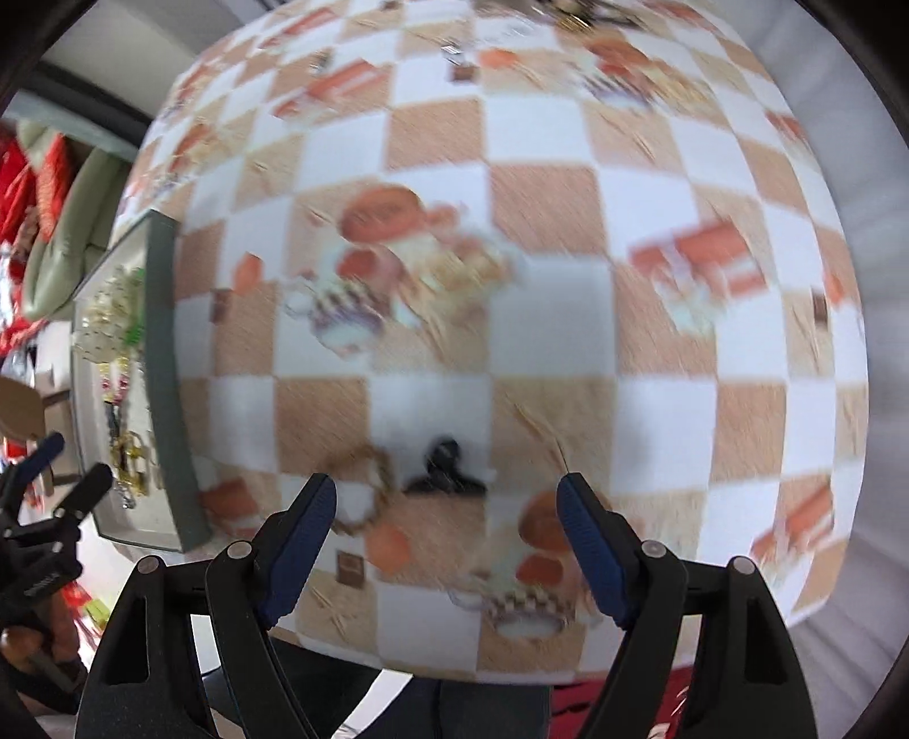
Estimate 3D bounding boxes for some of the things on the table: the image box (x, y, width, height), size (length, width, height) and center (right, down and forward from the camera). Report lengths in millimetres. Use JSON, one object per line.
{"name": "black hair claw clip", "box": [404, 438, 83, 59], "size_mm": [42, 29, 16], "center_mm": [-6, 51, 175]}

